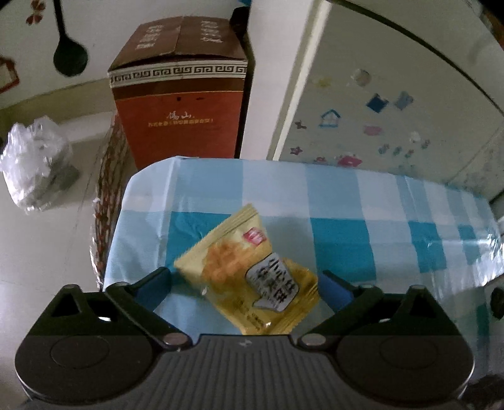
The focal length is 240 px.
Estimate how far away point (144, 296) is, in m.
0.104
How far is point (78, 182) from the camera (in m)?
0.475
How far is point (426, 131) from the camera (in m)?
0.163
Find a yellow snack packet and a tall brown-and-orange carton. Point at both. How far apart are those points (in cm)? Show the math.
Yellow snack packet: at (252, 274), depth ≈ 13.8 cm
Tall brown-and-orange carton: at (180, 95), depth ≈ 30.9 cm
Difference across the image ≈ 24.0 cm
Depth difference = 30.9 - 13.8 = 17.1 cm
Total distance = sqrt(difference across the image^2 + depth difference^2) = sqrt(24.0^2 + 17.1^2) = 29.5 cm
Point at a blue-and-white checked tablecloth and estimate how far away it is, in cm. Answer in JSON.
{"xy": [346, 196], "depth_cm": 19.6}
